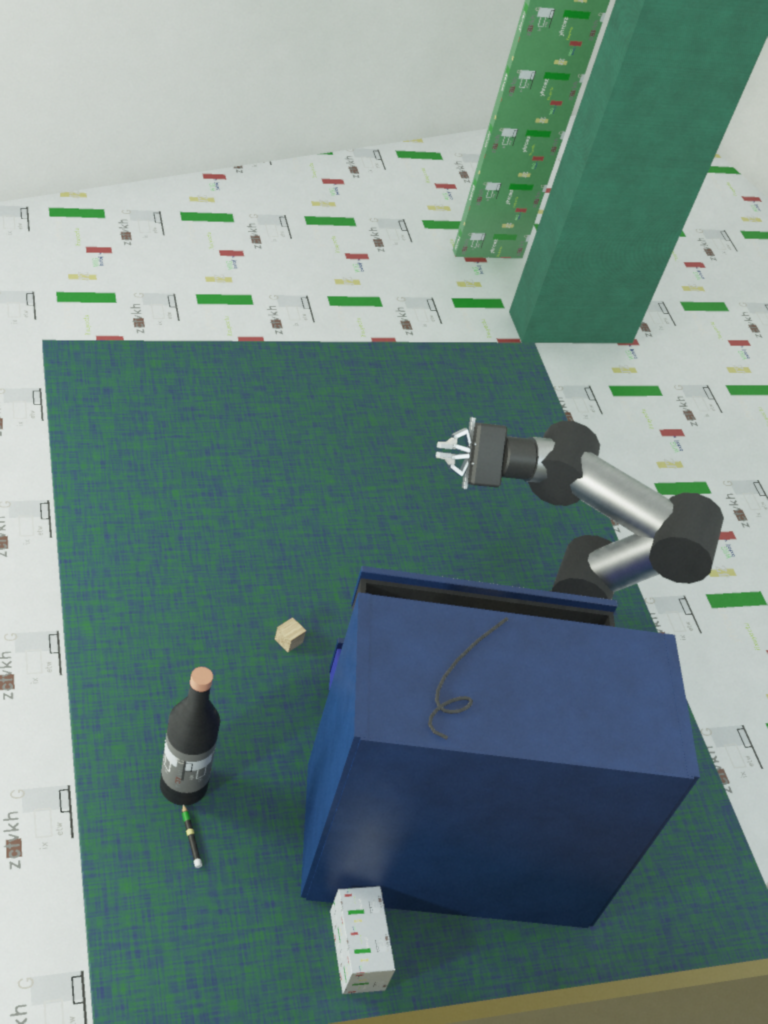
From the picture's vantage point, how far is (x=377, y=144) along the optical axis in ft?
15.03

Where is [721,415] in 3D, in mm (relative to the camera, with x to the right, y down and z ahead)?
(1016, -290, 3961)

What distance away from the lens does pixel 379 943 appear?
1896mm

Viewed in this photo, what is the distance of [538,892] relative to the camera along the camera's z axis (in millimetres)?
1972

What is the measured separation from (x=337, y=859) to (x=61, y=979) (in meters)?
0.86

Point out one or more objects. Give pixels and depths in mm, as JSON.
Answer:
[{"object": "pen", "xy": [191, 837], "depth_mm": 2018}, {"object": "bottle", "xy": [190, 743], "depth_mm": 1930}]

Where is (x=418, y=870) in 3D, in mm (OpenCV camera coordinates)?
(50, 524, 1924)

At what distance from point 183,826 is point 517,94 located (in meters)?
2.55

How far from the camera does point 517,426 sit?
281.2 centimetres

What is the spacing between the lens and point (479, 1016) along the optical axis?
1556 mm

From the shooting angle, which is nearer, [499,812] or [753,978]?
[753,978]

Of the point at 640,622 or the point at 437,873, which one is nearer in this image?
the point at 437,873

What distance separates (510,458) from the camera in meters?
2.27

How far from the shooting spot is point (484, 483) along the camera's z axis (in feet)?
7.47

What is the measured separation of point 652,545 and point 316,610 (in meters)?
0.61

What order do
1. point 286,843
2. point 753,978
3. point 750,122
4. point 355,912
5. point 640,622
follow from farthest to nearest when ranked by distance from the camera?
point 750,122, point 640,622, point 286,843, point 355,912, point 753,978

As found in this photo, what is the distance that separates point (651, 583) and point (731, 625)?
8.99 inches

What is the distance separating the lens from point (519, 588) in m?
2.07
